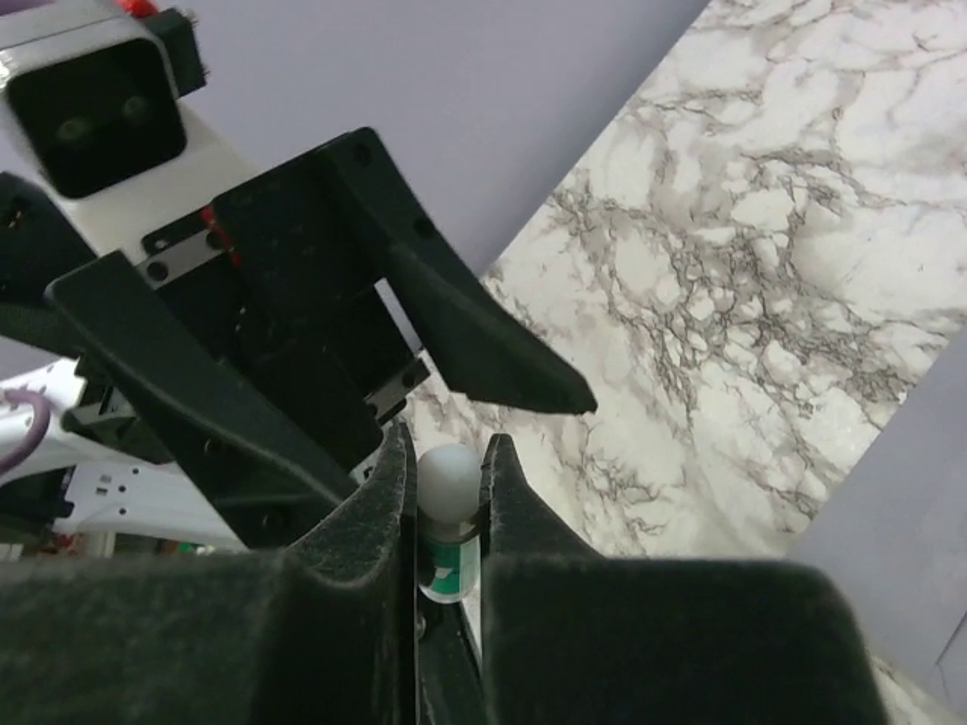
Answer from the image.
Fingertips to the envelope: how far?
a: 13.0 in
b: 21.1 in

a

